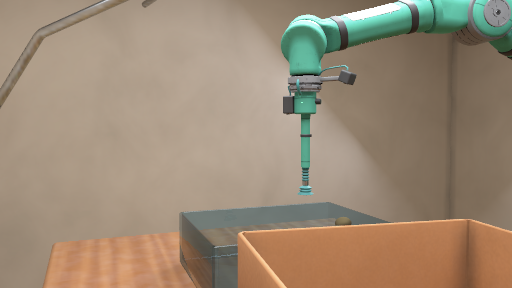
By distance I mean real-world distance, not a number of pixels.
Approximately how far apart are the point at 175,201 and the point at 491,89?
207.3cm

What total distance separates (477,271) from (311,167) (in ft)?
6.593

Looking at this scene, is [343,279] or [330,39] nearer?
[343,279]

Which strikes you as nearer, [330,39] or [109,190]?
[330,39]

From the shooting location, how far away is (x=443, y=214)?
124.88 inches

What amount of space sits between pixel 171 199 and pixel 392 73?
1.640 metres

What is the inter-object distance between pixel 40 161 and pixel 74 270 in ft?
4.600

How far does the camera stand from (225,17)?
253.7cm

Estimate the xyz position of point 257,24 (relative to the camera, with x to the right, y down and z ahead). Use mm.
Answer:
(9, -692, 2608)

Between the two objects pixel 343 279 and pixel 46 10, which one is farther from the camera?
pixel 46 10

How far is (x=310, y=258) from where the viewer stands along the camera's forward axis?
0.725m

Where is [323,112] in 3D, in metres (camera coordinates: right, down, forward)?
(0.418, -0.195, 2.790)

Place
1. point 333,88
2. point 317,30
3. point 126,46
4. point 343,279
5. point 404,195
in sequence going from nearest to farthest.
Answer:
point 343,279 → point 317,30 → point 126,46 → point 333,88 → point 404,195

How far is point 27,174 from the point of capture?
2.210 m

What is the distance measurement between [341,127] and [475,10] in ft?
6.407

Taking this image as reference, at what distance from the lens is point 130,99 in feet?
7.777

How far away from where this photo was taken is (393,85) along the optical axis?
2.971 meters

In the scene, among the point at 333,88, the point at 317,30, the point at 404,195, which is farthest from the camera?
the point at 404,195

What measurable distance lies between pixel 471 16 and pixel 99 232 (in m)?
2.035

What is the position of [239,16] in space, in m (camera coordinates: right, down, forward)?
(-0.094, -0.727, 2.567)

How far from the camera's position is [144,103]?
2397mm

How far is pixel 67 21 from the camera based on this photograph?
1.585 m

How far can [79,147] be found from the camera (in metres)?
2.290
